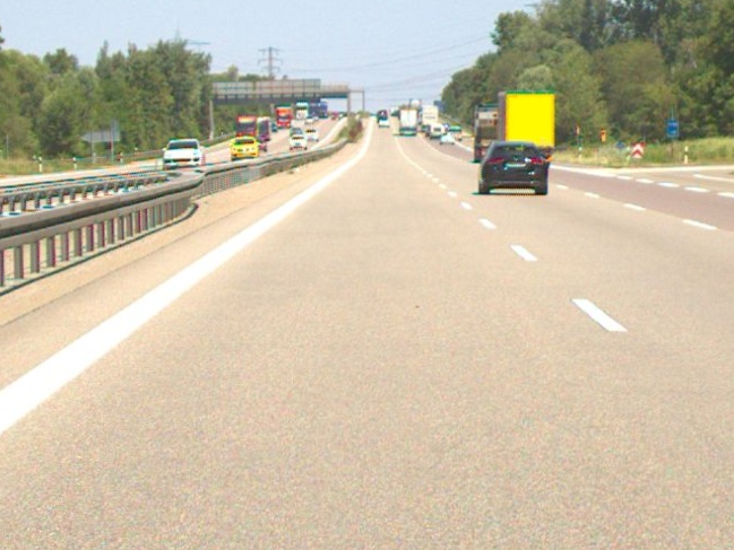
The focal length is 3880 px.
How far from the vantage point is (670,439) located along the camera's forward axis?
19417mm

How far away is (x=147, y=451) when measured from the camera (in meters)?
18.7

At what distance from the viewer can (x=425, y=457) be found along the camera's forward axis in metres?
18.2

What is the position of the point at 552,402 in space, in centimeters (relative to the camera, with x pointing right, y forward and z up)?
(105, 2199, -72)

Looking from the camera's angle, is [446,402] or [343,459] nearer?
[343,459]

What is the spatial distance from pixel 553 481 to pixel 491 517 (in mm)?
1605

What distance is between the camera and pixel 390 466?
702 inches

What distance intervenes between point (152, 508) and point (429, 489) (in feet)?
4.80

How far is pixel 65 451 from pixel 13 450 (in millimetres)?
247

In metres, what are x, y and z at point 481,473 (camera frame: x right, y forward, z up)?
(0.52, 17.50, -0.89)

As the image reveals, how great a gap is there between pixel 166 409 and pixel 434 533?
21.8ft

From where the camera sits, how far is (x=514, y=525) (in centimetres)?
1518

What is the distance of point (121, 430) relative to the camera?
1971cm

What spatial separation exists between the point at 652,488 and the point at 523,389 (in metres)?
6.36

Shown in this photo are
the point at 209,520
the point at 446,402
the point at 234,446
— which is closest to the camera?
the point at 209,520

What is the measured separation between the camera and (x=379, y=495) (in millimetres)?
16447

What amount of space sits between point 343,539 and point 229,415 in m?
6.11

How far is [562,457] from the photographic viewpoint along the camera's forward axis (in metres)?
18.2

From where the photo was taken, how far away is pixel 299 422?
67.3 feet

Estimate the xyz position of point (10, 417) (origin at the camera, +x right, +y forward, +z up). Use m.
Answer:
(-1.88, 20.54, -0.75)

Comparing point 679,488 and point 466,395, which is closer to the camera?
point 679,488

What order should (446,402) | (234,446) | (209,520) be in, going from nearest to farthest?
1. (209,520)
2. (234,446)
3. (446,402)
